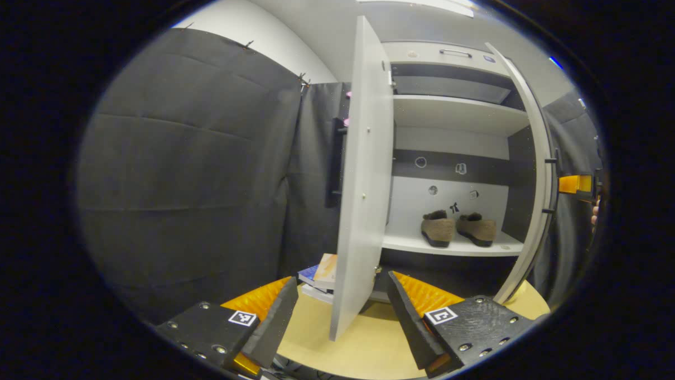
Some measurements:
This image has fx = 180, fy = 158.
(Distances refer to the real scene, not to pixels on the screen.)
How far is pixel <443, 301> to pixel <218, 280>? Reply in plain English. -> The distance is about 42.3 inches.
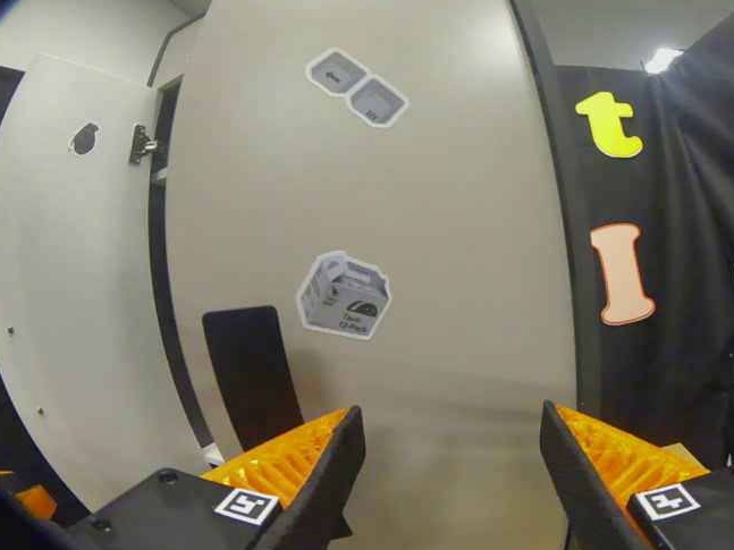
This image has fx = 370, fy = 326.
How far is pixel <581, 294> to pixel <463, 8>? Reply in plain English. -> The distance is about 11.8 inches.
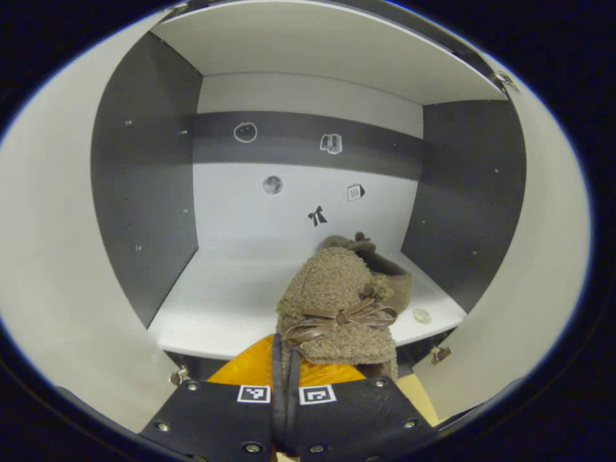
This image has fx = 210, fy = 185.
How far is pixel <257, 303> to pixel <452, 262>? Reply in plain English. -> The distance is about 14.9 inches.
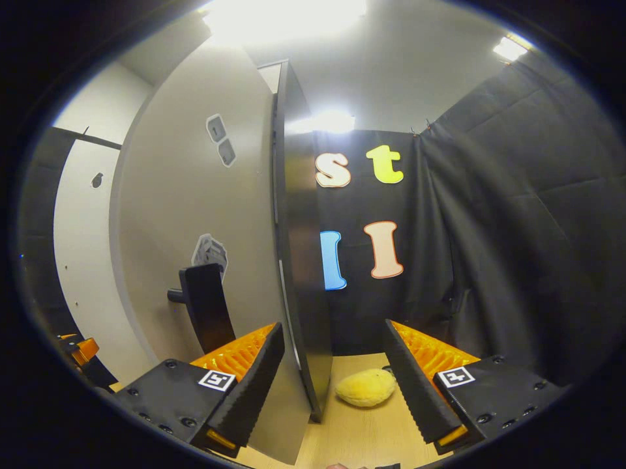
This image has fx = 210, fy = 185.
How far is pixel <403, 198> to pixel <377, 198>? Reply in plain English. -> The distance is about 6.1 inches.
